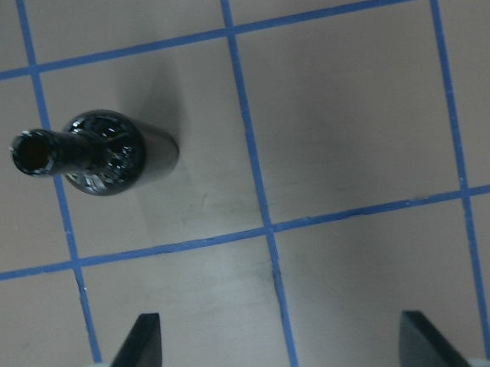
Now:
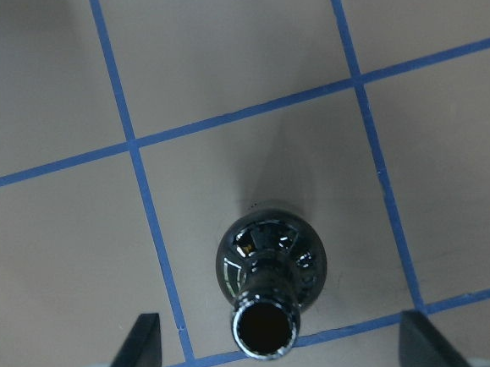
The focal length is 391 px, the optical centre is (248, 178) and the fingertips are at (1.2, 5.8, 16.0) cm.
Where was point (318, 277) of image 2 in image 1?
[135, 165]
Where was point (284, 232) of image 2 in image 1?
[115, 128]
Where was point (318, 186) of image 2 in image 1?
[191, 117]
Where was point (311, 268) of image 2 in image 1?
[130, 157]
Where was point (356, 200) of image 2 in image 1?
[222, 133]
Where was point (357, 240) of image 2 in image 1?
[220, 166]
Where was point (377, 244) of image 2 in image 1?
[237, 171]
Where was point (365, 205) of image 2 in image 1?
[229, 137]
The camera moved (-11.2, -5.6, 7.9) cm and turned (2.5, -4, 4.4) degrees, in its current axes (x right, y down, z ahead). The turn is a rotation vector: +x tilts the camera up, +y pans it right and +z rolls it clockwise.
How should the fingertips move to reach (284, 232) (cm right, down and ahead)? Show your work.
Same point in image 1: (115, 128)
Lens distortion: small
Corrected for the turn = (115, 128) rotated by (-2.5, 4, -4.4) degrees = (143, 155)
Disparity in x = 143 − 284 = -141 px
Pixels from centre = 143 − 248 = -105 px
Depth = (focal length × move right − pixels from centre × move ahead) / disparity = (391 × (-11.2) − (-105) × 7.9) / (-141) = (-4379.2 − (-829.5)) / (-141) = -3549.7 / (-141) = 25.2 cm
Right of the camera = (x − centre x) × depth / focal length = (284 − 248) × 25.2 / 391 = 2.3 cm
Down from the camera = (y − centre y) × depth / focal length = (232 − 178) × 25.2 / 391 = 3.5 cm
Offset = (right, down, depth) − fingertips = (2.3, 3.5, 25.2) − (1.2, 5.8, 16.0) = (1.1, -2.3, 9.2) cm
Would the fingertips close on that exact spot? no
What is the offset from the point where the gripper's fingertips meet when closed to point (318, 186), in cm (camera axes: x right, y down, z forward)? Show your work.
Same point in image 1: (191, 117)
Lens distortion: small
Corrected for the turn = (191, 117) rotated by (-2.5, 4, -4.4) degrees = (215, 138)
Disparity in x = 215 − 318 = -103 px
Pixels from centre = 215 − 248 = -33 px
Depth = (focal length × move right − pixels from centre × move ahead) / disparity = (391 × (-11.2) − (-33) × 7.9) / (-103) = (-4379.2 − (-260.7)) / (-103) = -4118.5 / (-103) = 40.0 cm
Right of the camera = (x − centre x) × depth / focal length = (318 − 248) × 40.0 / 391 = 7.2 cm
Down from the camera = (y − centre y) × depth / focal length = (186 − 178) × 40.0 / 391 = 0.8 cm
Offset = (right, down, depth) − fingertips = (7.2, 0.8, 40.0) − (1.2, 5.8, 16.0) = (6.0, -5.0, 24.0) cm
Would the fingertips close on that exact spot? no
